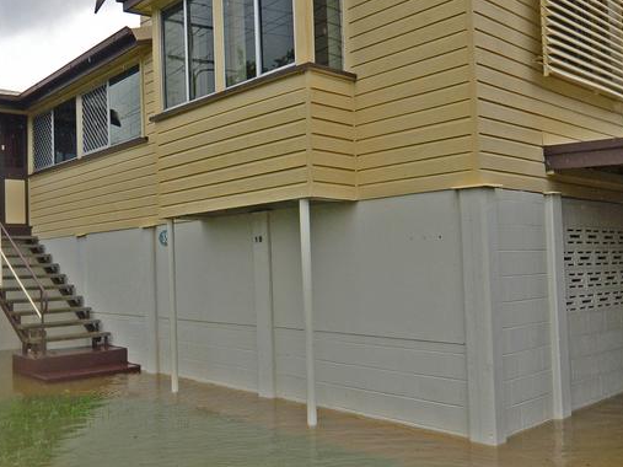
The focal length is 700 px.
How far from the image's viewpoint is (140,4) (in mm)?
9099

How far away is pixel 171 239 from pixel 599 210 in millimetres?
5076

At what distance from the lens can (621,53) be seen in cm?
930

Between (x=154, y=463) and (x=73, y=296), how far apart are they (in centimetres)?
693

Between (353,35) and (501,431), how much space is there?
4.10 meters

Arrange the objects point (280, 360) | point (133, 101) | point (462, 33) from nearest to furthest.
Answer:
point (462, 33)
point (280, 360)
point (133, 101)

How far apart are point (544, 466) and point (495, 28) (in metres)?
3.86

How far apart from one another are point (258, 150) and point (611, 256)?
14.3 feet

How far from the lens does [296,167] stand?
7.26 meters

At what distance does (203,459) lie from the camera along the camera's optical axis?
20.7ft

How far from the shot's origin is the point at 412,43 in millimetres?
7200

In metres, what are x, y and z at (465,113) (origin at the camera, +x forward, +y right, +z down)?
(6.86, 1.34, -1.12)

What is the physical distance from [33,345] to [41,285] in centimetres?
164

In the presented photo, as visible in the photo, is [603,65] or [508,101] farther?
[603,65]

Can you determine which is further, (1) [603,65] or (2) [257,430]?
(1) [603,65]

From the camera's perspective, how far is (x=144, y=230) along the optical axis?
10.7 meters

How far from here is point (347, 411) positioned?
26.1ft

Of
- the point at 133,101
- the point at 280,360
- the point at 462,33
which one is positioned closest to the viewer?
the point at 462,33

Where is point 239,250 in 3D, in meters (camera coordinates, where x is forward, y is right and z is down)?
(9.21, -0.98, 0.21)

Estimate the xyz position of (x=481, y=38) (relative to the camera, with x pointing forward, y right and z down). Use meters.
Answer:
(6.90, 1.50, -1.83)

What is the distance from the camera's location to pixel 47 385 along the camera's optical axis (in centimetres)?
987

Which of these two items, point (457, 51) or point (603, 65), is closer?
point (457, 51)

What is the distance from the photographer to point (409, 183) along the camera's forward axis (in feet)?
23.9
